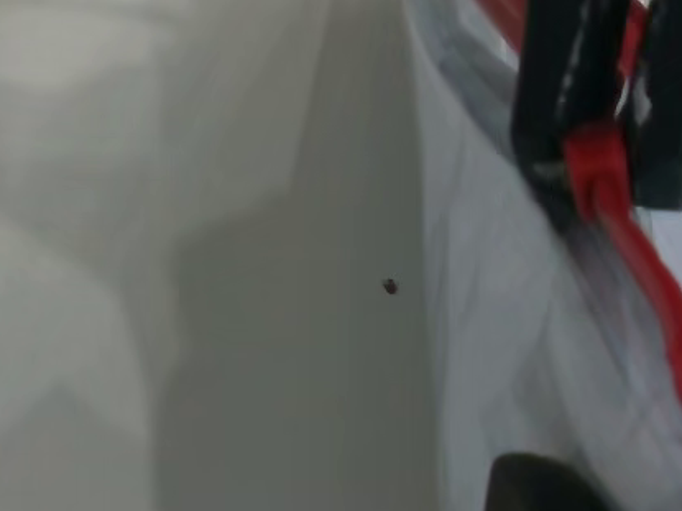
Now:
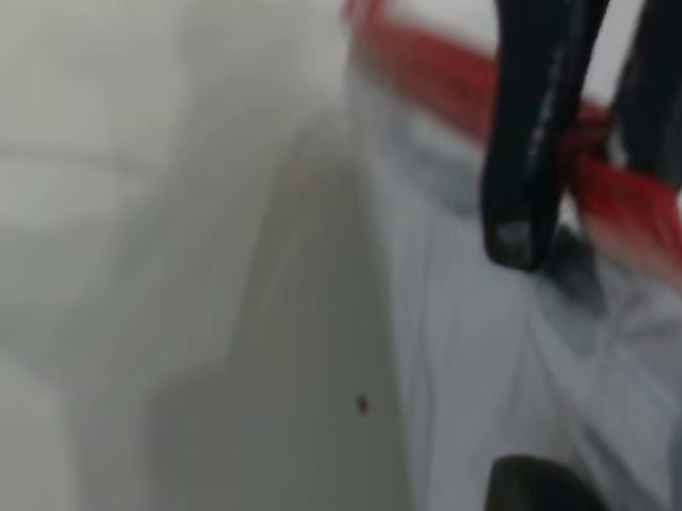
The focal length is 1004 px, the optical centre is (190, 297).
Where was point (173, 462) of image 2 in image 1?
[176, 365]
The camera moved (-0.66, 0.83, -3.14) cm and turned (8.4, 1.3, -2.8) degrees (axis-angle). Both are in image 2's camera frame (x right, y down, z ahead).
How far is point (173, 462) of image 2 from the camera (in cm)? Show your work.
Match in image 1: (176, 365)
Lens distortion: small
With the camera's turn undone = (176, 365) rotated by (-8.4, -1.3, 2.8) degrees = (146, 514)
Disparity in y = 514 - 462 = 52 px
Pixels from centre = 514 - 297 = 217 px
Depth = (focal length * move down - pixels from centre * move ahead) / disparity = (1004 * 0.83 - 217 * (-3.14)) / 52 = (833.32 - (-681.38)) / 52 = 1514.7 / 52 = 29.1 cm
